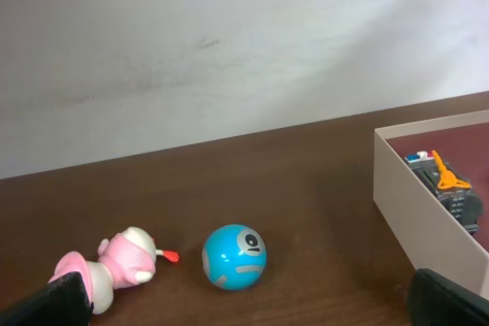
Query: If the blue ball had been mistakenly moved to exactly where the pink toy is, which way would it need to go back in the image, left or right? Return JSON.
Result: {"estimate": "right"}
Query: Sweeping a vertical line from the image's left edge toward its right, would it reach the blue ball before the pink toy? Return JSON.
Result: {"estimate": "no"}
